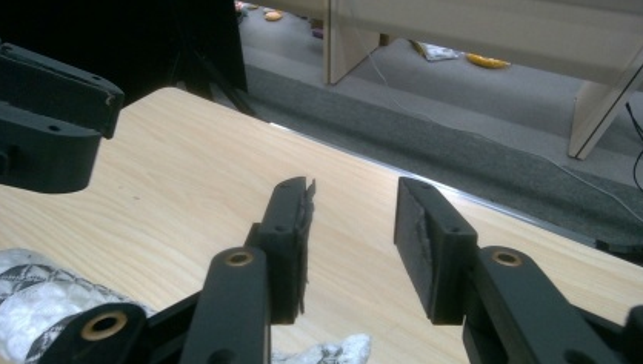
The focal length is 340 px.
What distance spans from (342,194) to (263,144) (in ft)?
0.47

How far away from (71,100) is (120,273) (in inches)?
10.42

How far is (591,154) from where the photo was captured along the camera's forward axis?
54.75 inches

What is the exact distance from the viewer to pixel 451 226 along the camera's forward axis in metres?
0.08

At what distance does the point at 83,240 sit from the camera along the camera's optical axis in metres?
0.36

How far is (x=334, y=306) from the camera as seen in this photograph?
0.31 m

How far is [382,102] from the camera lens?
1662 millimetres

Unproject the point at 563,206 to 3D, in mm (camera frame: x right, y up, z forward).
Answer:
(875, -89, 1201)

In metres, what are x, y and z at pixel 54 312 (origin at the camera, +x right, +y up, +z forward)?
(-0.089, -0.044, 0.111)

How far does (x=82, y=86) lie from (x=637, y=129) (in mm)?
2015

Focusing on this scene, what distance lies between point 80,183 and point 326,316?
0.24 m

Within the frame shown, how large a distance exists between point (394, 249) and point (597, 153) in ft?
4.97

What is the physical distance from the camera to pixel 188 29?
132.8 centimetres

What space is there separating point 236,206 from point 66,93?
0.912ft

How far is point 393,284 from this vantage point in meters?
0.33

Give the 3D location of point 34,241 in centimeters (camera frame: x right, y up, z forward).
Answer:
(-31.5, -6.6, 36.3)

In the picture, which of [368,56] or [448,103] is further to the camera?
[368,56]

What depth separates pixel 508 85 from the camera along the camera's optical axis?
177.1cm

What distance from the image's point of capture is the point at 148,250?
13.94 inches

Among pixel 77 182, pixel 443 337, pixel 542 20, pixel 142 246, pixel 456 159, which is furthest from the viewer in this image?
pixel 456 159

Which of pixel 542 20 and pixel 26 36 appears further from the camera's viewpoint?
pixel 542 20

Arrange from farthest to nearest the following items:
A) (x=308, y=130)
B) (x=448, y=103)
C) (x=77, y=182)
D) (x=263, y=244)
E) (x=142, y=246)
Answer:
(x=448, y=103), (x=308, y=130), (x=142, y=246), (x=77, y=182), (x=263, y=244)

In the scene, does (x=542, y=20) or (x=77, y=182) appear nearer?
(x=77, y=182)
